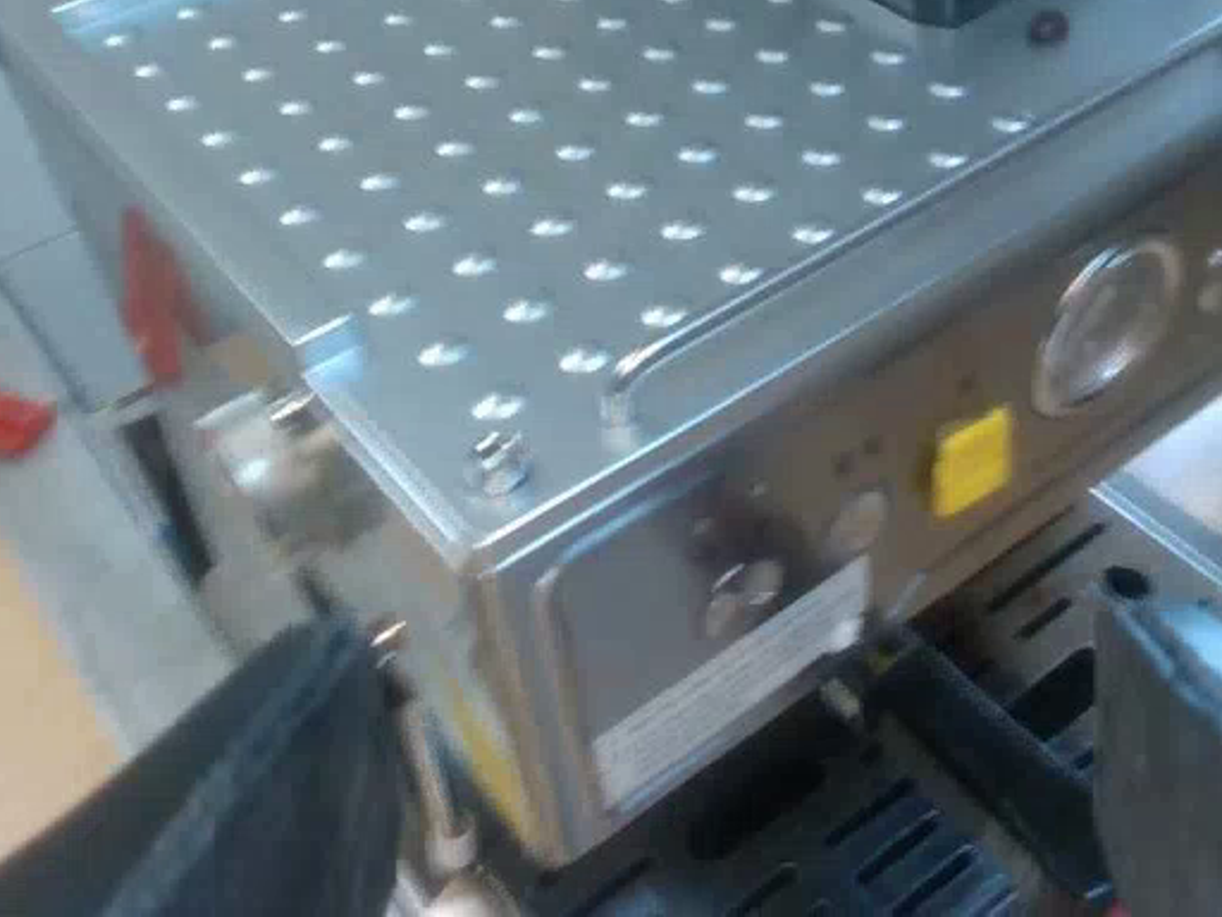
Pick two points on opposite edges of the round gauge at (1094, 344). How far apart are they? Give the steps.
Physical size ≈ 4.4 cm
Edges: (1052, 413), (1160, 239)
Apparent size = √((1160 - 1052)² + (413 - 239)²) = 205 px
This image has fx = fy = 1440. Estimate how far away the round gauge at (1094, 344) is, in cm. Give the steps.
Depth = focal length · physical size / apparent size = 1440 · 4.4 / 205 = 30.9 cm
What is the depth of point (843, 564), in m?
0.29
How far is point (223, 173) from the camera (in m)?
0.30
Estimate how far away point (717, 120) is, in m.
0.30
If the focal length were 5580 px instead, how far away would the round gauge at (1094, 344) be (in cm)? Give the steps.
Depth = focal length · physical size / apparent size = 5580 · 4.4 / 205 = 119.8 cm
